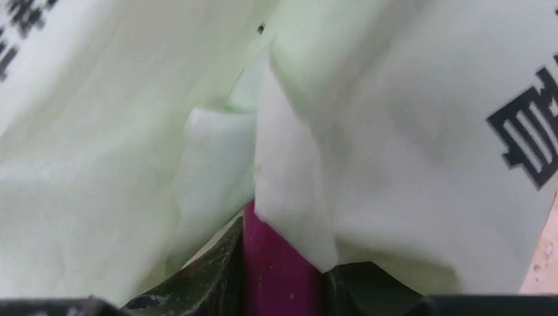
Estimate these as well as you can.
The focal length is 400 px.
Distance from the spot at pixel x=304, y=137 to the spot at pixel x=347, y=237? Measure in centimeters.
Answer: My estimate is 2.7 cm.
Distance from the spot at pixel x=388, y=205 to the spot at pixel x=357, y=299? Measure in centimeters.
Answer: My estimate is 3.0 cm.
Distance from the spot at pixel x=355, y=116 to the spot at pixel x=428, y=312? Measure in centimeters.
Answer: My estimate is 6.8 cm.
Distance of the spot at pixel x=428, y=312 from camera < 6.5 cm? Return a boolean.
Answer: True
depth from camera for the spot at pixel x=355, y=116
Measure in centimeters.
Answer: About 9.9 cm.
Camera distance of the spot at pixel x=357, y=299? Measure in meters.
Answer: Looks like 0.073 m.
